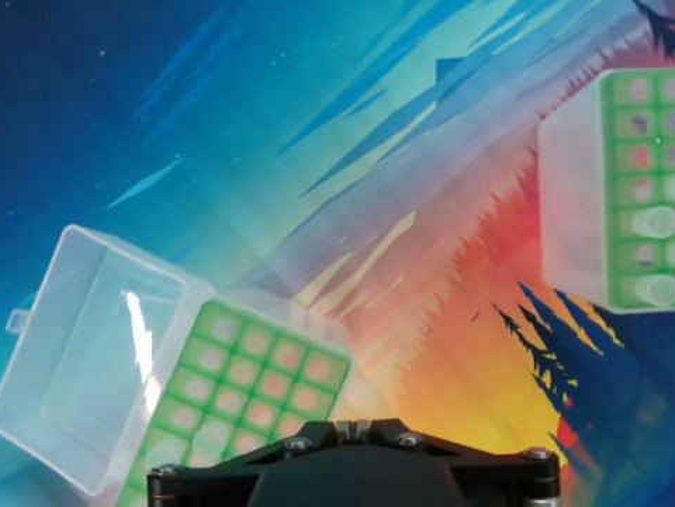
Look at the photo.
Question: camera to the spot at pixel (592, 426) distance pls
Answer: 46.1 cm from the camera.

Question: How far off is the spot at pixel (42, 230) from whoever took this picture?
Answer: 46.9 cm, roughly.

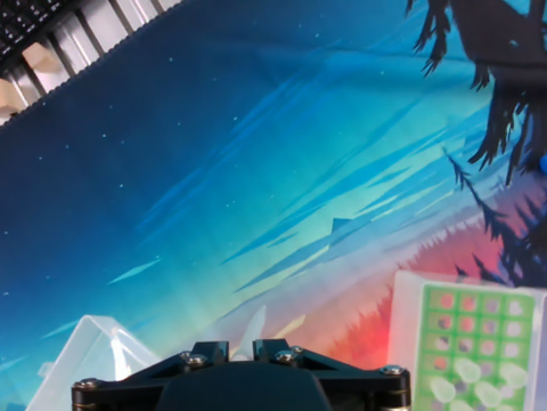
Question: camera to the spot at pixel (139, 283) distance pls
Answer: 56.6 cm from the camera.

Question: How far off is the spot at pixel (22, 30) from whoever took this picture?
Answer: 55.1 cm, roughly.

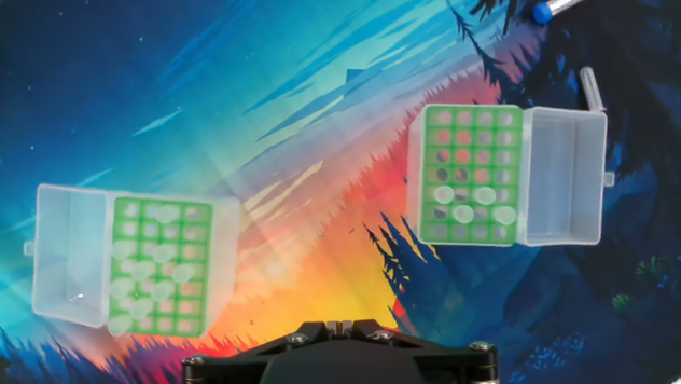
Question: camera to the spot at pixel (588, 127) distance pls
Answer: 48.6 cm from the camera.

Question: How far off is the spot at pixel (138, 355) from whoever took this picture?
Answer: 57.8 cm, roughly.

